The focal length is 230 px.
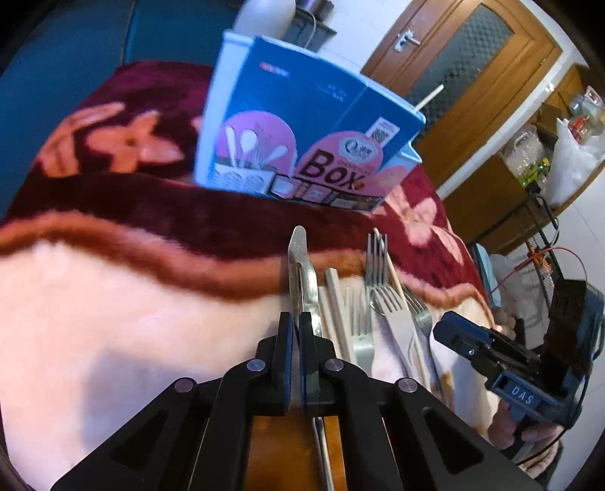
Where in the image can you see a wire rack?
(545, 242)

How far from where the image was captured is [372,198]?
212mm

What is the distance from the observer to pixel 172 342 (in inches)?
4.00

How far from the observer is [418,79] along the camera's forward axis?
2.972 ft

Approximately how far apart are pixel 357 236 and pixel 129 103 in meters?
0.288

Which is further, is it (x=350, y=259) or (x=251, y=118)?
(x=350, y=259)

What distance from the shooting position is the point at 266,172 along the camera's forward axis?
6.16 inches

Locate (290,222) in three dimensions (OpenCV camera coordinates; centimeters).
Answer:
(-0.5, -2.7, 17.3)

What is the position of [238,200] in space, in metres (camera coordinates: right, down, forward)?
(-0.043, -0.042, 0.163)

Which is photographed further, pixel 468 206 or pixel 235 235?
pixel 468 206

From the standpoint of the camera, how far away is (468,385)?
17.1cm

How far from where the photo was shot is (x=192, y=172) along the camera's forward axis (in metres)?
0.172

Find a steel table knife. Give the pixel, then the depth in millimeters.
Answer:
(299, 261), 142 millimeters

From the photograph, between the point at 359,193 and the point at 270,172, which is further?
the point at 359,193

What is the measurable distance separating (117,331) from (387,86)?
1532 millimetres

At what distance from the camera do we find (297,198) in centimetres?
18.5

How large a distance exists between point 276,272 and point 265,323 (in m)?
0.034

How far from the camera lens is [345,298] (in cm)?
15.9

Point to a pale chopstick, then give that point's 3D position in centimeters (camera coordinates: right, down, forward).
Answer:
(335,298), at (2.5, 2.7, 15.1)

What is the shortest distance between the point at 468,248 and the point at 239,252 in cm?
69.6
